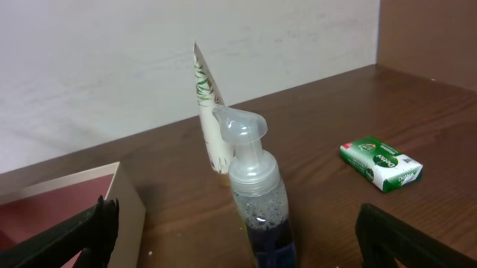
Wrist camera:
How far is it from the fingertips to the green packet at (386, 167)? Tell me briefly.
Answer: Estimated at 27.8 centimetres.
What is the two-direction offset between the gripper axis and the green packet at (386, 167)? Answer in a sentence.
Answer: It's 18.6 centimetres to the right and 9.2 centimetres down in the gripper's frame.
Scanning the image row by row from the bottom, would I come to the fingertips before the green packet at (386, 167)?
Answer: Yes.
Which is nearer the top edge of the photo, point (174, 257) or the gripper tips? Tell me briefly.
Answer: The gripper tips are closer to the top edge than point (174, 257).
